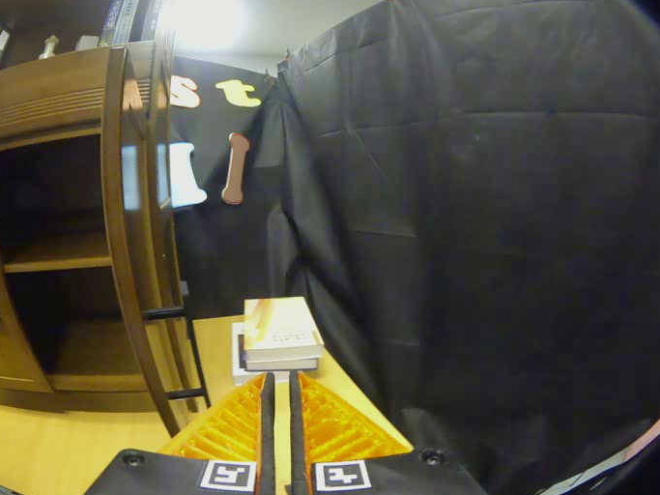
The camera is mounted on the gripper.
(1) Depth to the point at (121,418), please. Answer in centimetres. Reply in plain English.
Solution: Somewhere near 42.0 centimeters.
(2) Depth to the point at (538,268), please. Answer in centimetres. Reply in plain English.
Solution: Somewhere near 57.0 centimeters.
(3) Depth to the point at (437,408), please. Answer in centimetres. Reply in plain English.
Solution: Somewhere near 81.6 centimeters.
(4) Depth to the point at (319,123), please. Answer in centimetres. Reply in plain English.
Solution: Somewhere near 115.5 centimeters.
